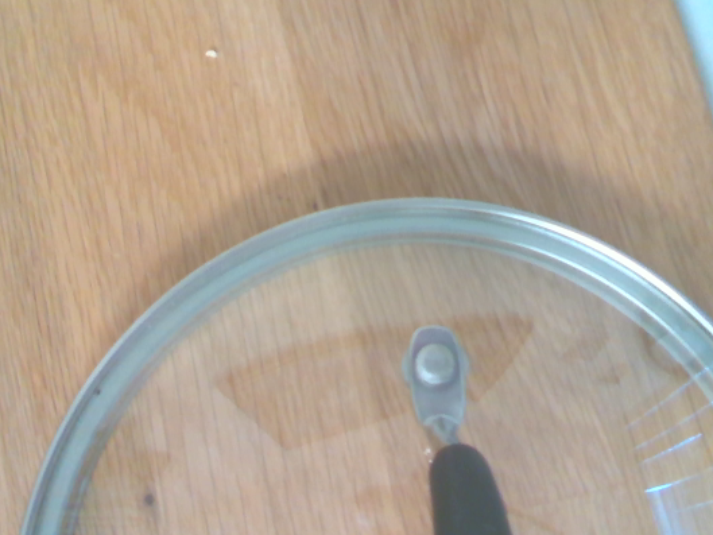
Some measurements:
Range to the point at x=600, y=306 (cm)? -> approximately 19.6cm
Estimate how far from the lens the point at x=178, y=10 is. (in cm) -> approximately 20.1cm
What distance is there between the point at x=523, y=89 and the point at x=398, y=516 (cm)? -> approximately 10.7cm
I need the actual distance from the point at x=193, y=392 to the point at x=705, y=89, not the on-screen one. (in cm) -> approximately 14.6cm
What's the camera's distance to the point at x=138, y=223 (cm)? -> approximately 19.4cm
Depth reading at the point at x=193, y=392 (cm)? -> approximately 18.9cm
Need depth of the point at x=523, y=89 from the camera. (in cm) -> approximately 20.3cm
